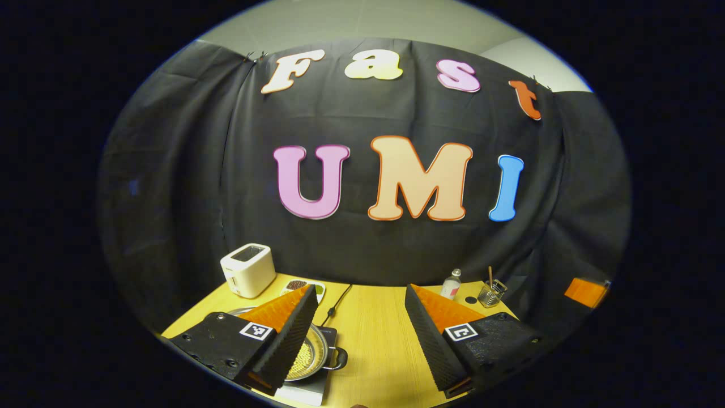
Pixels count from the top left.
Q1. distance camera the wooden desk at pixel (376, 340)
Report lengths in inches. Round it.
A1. 15

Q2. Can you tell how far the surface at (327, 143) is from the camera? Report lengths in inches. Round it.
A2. 23

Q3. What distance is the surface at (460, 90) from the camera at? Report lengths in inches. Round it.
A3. 20

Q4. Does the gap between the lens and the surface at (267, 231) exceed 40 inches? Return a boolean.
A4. False

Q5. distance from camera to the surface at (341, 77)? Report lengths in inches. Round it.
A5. 21

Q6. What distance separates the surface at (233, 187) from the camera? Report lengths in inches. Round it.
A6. 26

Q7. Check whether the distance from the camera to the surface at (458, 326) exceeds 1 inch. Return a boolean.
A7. True

